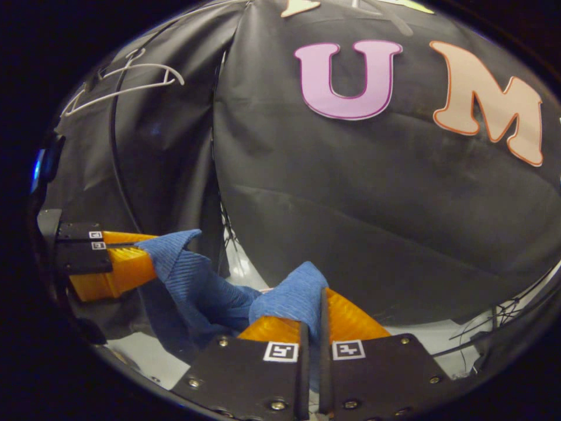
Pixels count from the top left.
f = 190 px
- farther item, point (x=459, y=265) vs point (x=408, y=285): point (x=408, y=285)
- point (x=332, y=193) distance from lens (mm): 508
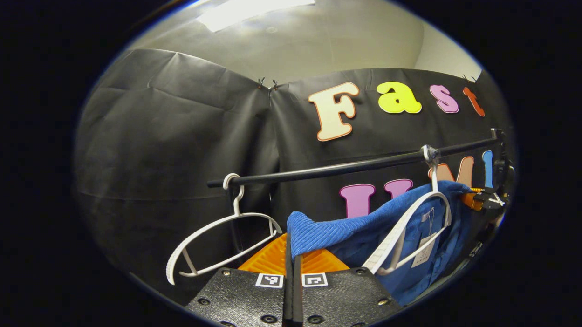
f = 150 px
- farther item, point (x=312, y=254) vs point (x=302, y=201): point (x=302, y=201)
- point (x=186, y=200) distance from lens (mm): 327
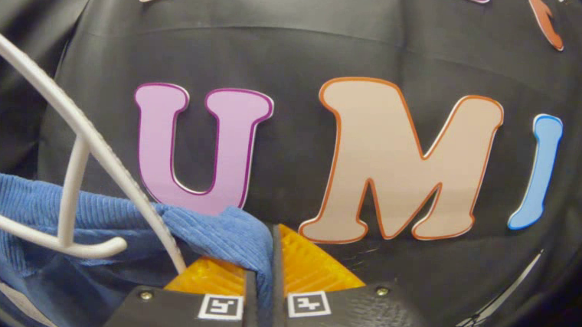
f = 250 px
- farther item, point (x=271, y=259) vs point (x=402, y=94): point (x=402, y=94)
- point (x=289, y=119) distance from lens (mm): 378
